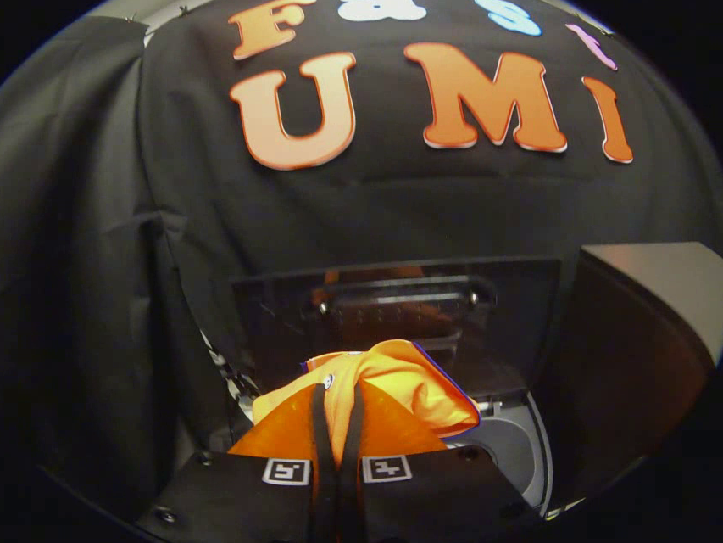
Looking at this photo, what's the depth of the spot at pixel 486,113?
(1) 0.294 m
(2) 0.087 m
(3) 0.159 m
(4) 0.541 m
4
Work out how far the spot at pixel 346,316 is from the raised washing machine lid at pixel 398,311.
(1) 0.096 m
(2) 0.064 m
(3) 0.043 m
2
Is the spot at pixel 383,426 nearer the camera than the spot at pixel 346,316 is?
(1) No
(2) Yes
2
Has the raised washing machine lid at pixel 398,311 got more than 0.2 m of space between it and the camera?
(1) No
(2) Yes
2
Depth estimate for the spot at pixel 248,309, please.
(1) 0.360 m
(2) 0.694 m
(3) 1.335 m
1
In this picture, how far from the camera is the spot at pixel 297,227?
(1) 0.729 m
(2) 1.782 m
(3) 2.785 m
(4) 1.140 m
1
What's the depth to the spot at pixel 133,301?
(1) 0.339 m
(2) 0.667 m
2
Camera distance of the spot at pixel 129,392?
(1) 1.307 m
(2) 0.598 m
2
